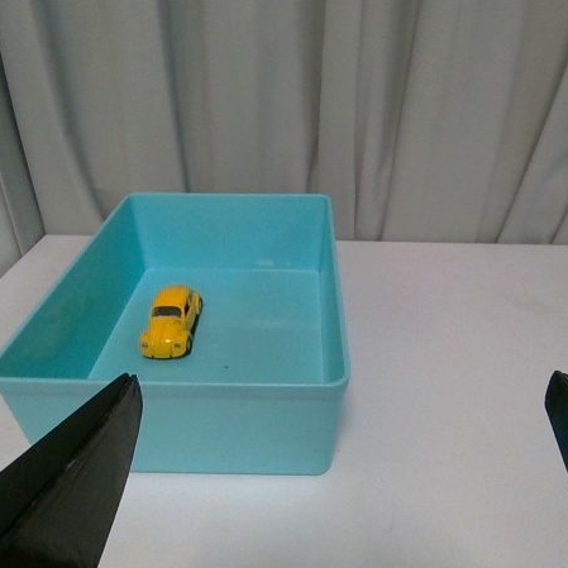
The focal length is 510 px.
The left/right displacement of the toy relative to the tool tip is 4.7 inches left.
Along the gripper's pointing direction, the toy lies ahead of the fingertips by 12.2 inches.
